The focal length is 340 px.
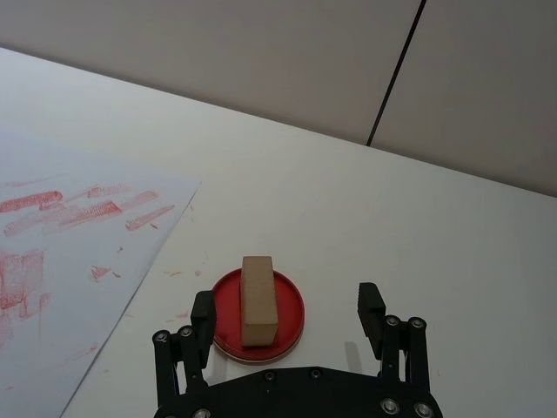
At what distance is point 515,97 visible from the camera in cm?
32.1

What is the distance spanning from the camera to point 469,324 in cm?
26.1

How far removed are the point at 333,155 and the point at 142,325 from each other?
24.5cm

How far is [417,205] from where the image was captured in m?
0.337

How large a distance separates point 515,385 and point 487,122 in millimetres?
242

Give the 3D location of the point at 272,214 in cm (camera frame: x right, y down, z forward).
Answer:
(-0.3, 0.5, 30.6)

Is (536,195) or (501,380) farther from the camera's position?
(536,195)

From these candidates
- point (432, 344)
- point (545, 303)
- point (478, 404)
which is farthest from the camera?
point (545, 303)

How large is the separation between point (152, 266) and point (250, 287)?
0.095m

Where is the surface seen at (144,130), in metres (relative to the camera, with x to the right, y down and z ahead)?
(-0.137, -0.081, 0.351)

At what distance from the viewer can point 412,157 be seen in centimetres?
39.8

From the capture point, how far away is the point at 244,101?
402 millimetres

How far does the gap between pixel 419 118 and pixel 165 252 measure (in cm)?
28.7

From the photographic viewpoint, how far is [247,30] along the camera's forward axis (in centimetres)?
34.3

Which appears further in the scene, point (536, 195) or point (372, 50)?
point (536, 195)

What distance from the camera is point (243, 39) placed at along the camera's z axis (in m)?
0.350

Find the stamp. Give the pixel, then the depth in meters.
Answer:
[258, 300], 0.194 meters

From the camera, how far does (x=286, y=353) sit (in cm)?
21.8
